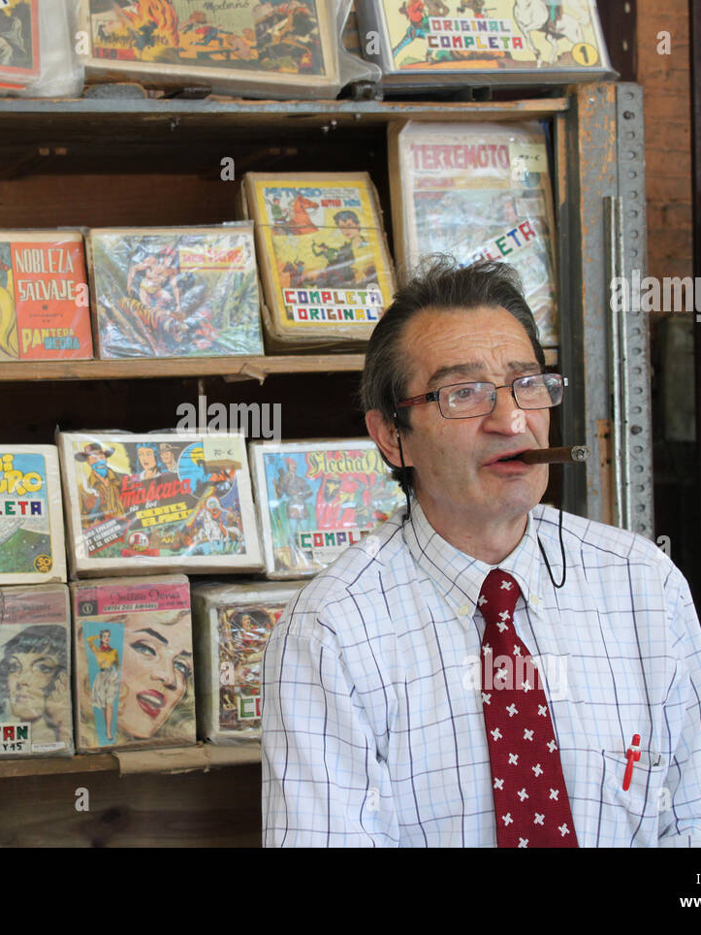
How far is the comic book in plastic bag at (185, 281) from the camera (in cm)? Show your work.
Edge pixels: (92, 289), (259, 289)
Physical size ≈ 34.5 cm
Size in pixels = 259 − 92 = 167 px
Focal length ≈ 1240 px
Depth = focal length × physical size / size in pixels = 1240 × 34.5 / 167 = 256.2 cm
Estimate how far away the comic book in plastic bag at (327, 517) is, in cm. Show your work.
Edge pixels: (255, 499), (405, 499)
Physical size ≈ 31.3 cm
Size in pixels = 405 − 255 = 150 px
Depth = focal length × physical size / size in pixels = 1240 × 31.3 / 150 = 258.7 cm
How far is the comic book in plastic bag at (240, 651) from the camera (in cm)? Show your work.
Edge pixels: (246, 582), (246, 741)
Physical size ≈ 32.0 cm
Size in pixels = 741 − 582 = 159 px
Depth = focal length × physical size / size in pixels = 1240 × 32.0 / 159 = 249.6 cm
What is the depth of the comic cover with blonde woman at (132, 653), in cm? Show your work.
Edge pixels: (132, 577), (132, 748)
Physical size ≈ 34.0 cm
Size in pixels = 748 − 577 = 171 px
Depth = focal length × physical size / size in pixels = 1240 × 34.0 / 171 = 246.5 cm
